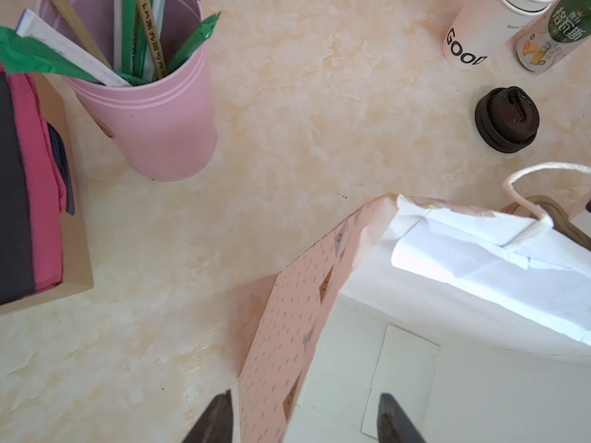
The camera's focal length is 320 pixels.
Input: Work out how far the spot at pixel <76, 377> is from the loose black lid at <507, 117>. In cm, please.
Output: 57.9
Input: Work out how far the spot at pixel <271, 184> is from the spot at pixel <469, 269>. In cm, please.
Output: 27.6
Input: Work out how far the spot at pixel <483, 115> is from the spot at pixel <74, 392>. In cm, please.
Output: 57.0
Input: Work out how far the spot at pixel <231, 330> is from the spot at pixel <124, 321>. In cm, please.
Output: 10.5
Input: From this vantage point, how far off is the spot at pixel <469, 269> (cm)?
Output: 13.4
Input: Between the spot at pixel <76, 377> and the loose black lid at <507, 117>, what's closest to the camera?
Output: spot at pixel <76, 377>
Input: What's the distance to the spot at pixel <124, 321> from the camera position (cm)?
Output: 32.4
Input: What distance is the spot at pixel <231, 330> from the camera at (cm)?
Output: 34.0
